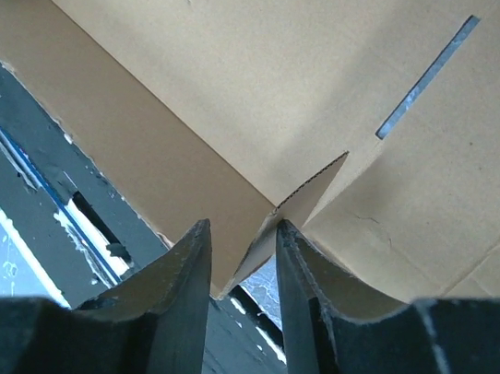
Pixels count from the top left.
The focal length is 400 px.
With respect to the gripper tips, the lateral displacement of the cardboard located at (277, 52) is 17 mm to the right.
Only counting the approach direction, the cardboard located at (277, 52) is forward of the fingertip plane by 94 mm.
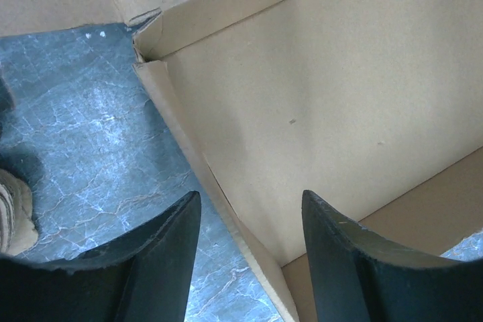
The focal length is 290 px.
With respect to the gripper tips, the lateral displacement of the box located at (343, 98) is 66 mm to the right.
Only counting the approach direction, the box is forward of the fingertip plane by 86 mm.
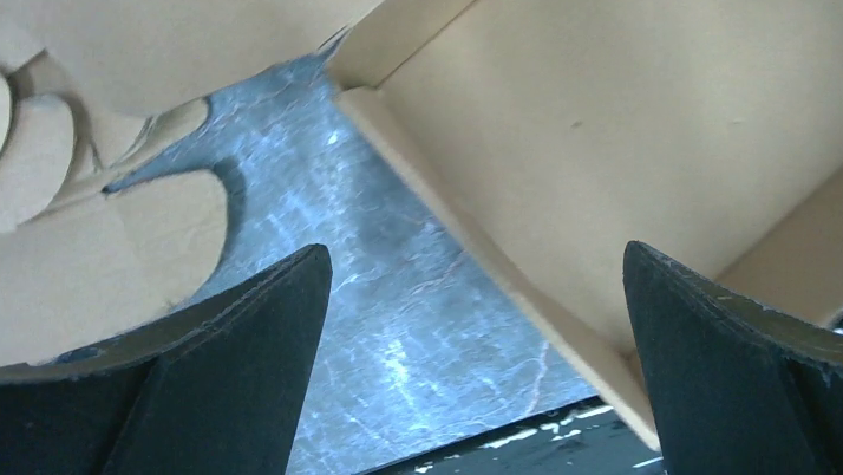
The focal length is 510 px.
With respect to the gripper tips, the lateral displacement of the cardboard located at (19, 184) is 175 mm to the left.
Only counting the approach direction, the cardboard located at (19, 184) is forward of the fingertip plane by 46 mm.
